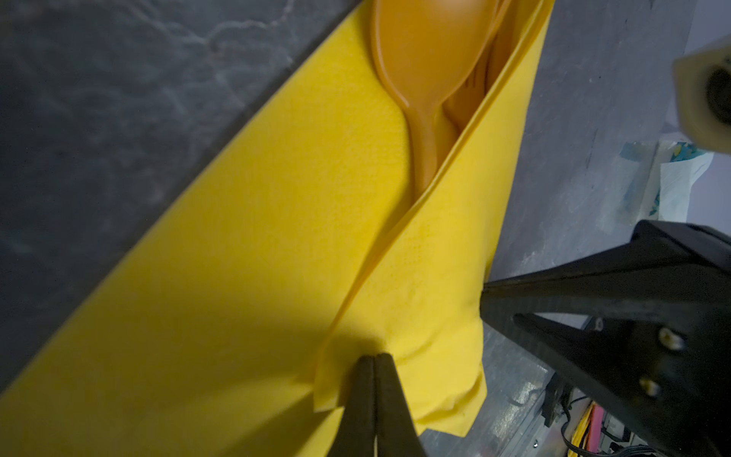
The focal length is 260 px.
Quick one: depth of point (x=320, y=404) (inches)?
Approximately 3.3 inches.

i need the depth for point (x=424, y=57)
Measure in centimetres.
Approximately 7.2 centimetres.

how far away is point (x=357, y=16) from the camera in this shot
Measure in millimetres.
Approximately 64 millimetres.

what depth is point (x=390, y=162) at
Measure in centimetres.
Approximately 7.9 centimetres.

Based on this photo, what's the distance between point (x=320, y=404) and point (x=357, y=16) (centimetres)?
Approximately 10.7 centimetres.

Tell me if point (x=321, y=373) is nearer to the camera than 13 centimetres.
Yes.

